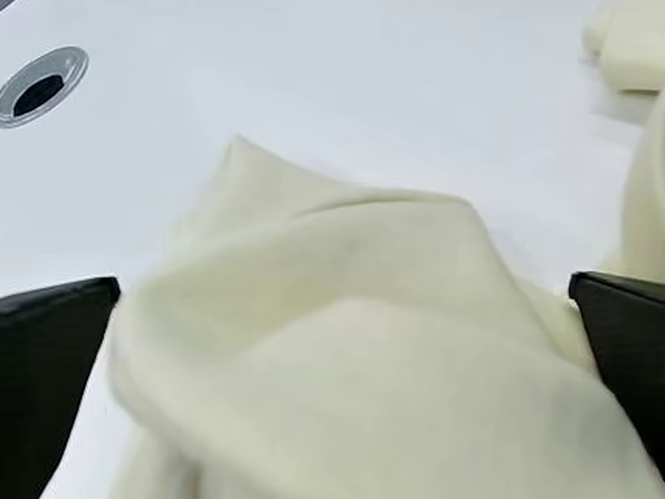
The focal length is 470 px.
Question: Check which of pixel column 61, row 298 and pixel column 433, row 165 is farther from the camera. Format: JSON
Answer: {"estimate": "pixel column 433, row 165"}

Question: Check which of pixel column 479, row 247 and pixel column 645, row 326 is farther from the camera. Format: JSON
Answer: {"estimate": "pixel column 479, row 247"}

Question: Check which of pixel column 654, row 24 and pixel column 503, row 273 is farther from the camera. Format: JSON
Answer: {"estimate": "pixel column 654, row 24"}

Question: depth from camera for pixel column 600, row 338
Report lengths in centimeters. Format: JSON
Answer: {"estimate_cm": 7.8}

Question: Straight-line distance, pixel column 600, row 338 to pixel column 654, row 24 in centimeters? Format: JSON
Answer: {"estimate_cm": 13.9}

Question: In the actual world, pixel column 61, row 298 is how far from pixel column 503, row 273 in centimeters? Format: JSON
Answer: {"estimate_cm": 8.7}

